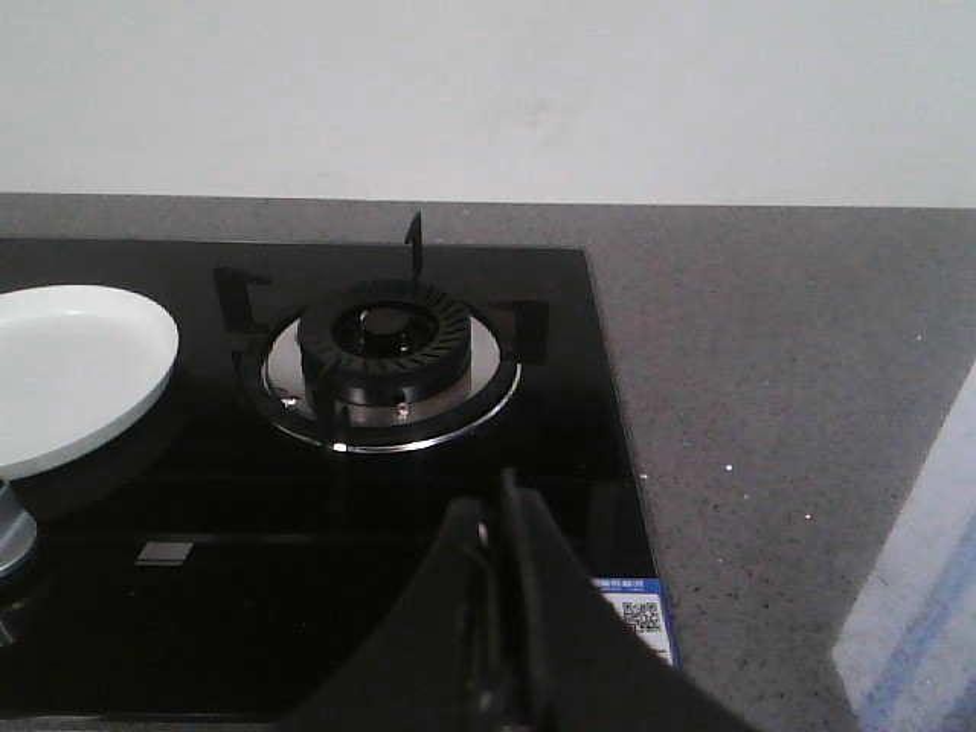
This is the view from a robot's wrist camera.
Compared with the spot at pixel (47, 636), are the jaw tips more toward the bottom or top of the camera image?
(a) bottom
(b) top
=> (b)
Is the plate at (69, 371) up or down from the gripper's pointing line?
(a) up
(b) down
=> (b)
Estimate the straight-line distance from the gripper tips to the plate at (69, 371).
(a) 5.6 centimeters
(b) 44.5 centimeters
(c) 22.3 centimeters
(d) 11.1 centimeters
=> (b)
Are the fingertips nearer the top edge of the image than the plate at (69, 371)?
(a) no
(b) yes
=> (a)
